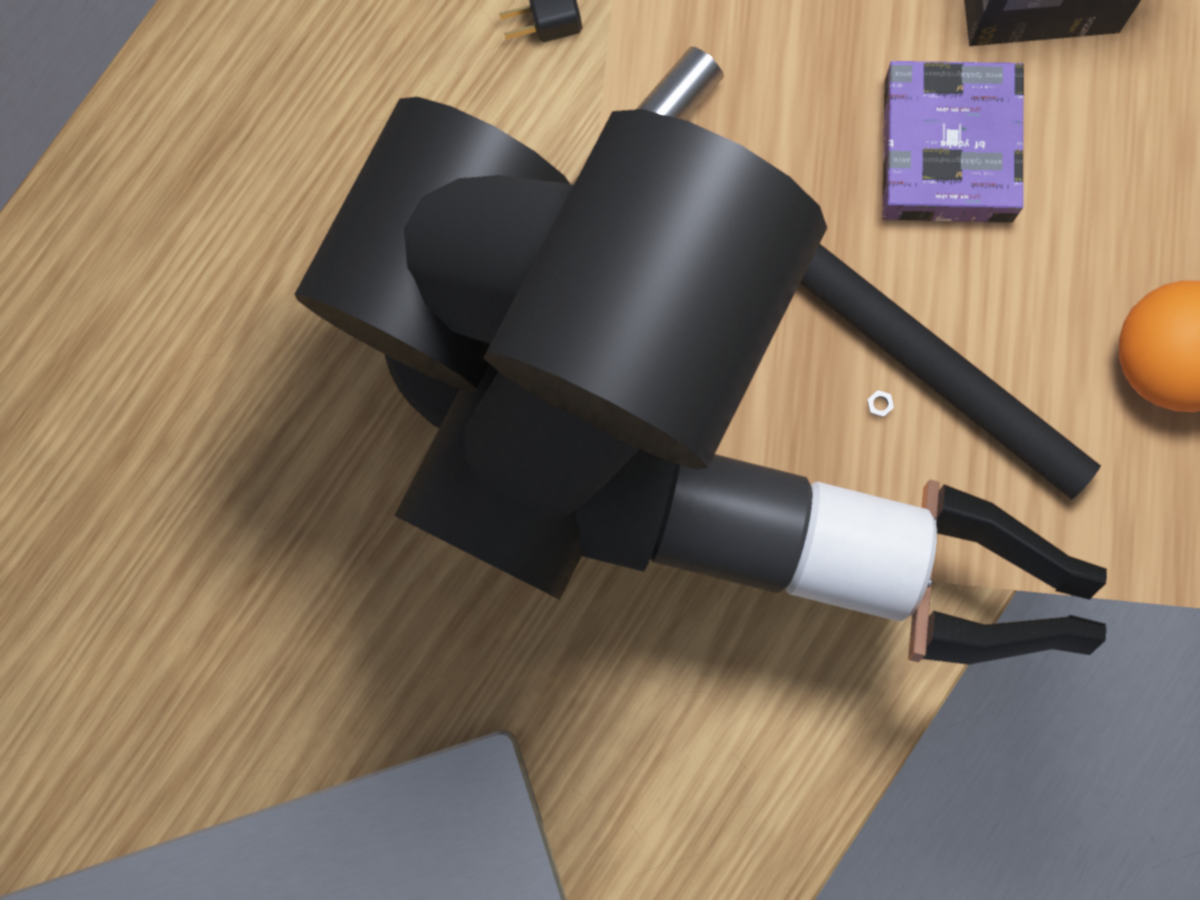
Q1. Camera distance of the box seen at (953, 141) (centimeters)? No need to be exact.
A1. 84 cm

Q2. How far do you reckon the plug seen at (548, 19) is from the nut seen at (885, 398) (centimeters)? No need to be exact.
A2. 29 cm

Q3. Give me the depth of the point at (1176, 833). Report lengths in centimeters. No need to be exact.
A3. 156 cm

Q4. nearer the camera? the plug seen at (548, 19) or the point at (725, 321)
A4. The point at (725, 321)

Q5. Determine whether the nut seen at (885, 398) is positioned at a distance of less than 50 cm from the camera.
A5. No

